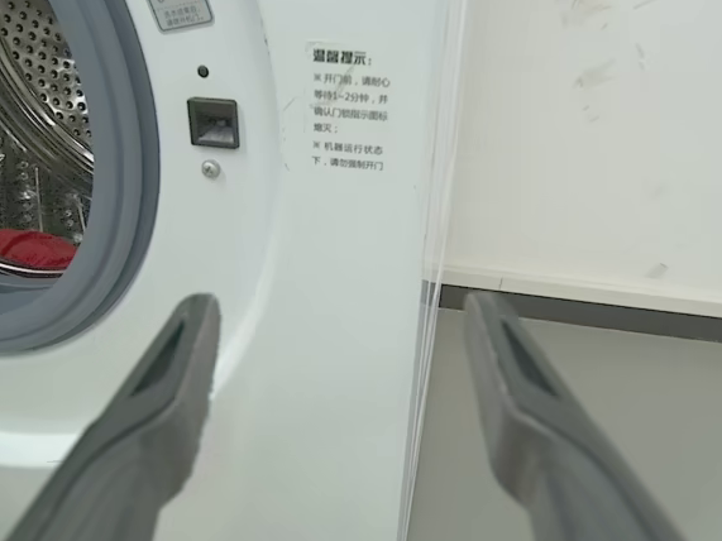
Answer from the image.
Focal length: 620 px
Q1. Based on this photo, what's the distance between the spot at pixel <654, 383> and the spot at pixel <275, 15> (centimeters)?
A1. Roughly 79.6cm in a straight line.

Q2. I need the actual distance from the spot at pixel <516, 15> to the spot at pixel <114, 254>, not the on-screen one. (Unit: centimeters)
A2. ~62.9cm

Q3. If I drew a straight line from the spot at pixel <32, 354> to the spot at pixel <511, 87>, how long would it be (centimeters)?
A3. ~65.8cm

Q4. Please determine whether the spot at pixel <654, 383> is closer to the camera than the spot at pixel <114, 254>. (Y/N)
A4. N

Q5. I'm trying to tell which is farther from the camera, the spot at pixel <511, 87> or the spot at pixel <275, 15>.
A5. My answer is the spot at pixel <511, 87>.

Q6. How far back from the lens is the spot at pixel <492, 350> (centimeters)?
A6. 9.8cm, roughly.

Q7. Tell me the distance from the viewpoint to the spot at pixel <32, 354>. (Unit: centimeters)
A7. About 38.7cm.

